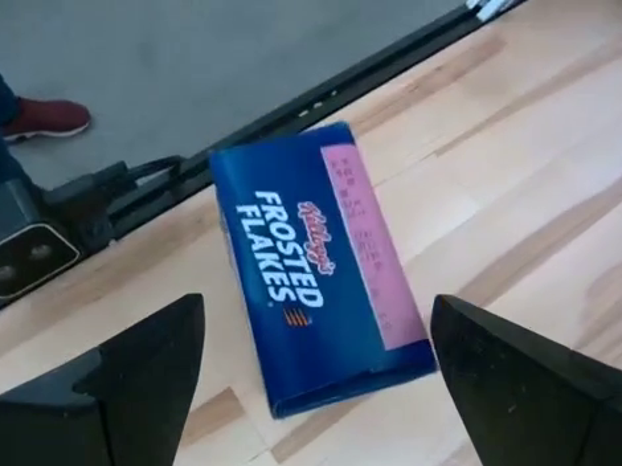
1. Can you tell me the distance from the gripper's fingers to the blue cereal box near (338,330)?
0.012 m
